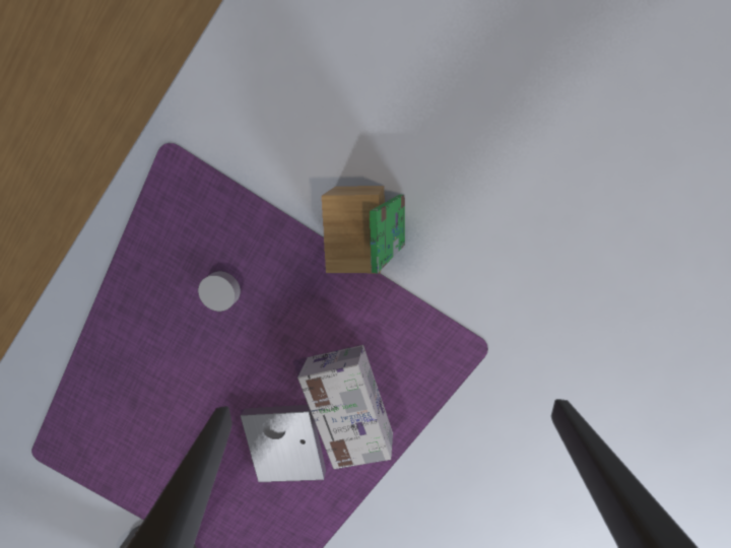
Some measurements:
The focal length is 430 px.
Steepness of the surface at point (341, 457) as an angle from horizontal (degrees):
0
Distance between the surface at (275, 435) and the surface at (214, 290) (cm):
15.4
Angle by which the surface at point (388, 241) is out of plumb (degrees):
12
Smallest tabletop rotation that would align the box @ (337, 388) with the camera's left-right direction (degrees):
73
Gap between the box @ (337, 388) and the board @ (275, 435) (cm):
1.3
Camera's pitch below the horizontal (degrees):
71
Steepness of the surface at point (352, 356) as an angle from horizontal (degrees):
90
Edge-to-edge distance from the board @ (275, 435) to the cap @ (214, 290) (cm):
10.6
